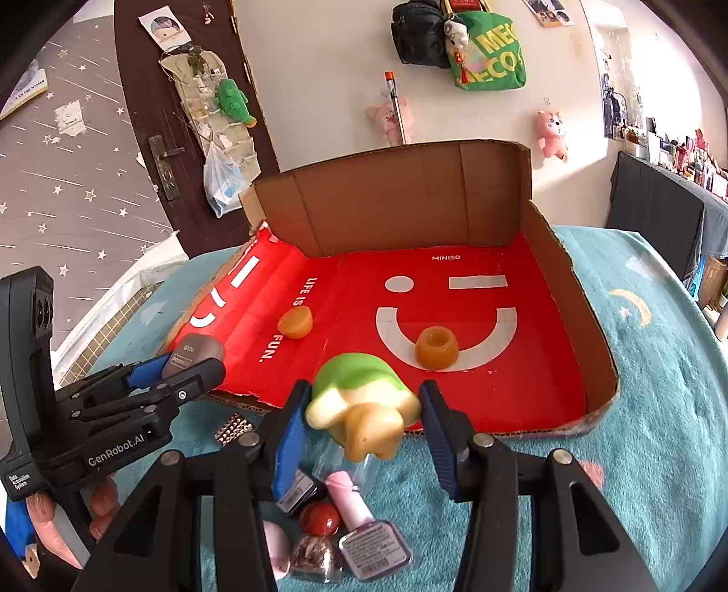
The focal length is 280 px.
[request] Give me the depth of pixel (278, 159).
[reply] 52.5 in
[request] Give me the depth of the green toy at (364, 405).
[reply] 3.7 in
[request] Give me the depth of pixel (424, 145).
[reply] 10.5 in
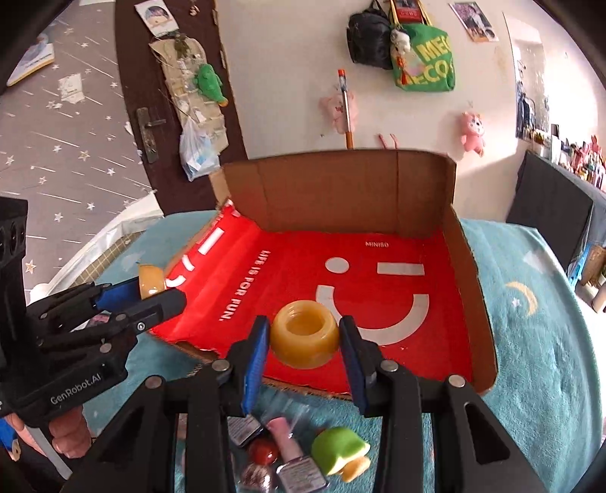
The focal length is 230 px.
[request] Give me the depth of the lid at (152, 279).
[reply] 5.1 in
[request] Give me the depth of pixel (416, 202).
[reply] 11.8 in
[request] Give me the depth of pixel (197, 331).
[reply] 10.4 in
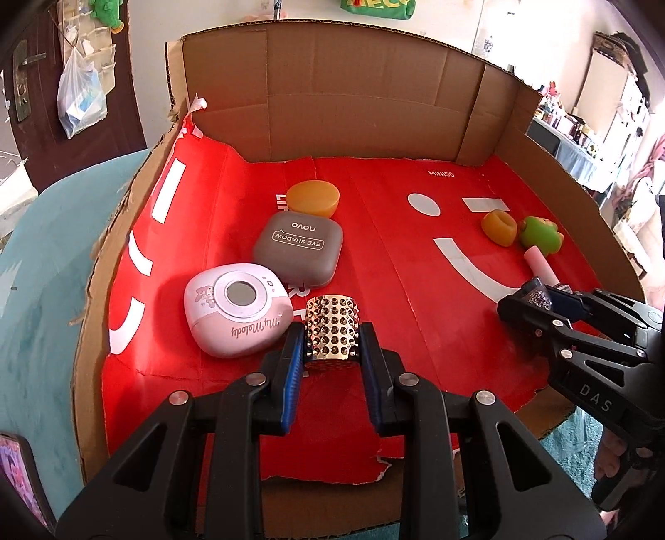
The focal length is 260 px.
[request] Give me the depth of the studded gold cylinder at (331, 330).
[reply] 4.2 in
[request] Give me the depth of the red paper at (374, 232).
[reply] 7.1 in
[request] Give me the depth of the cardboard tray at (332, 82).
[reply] 7.1 in
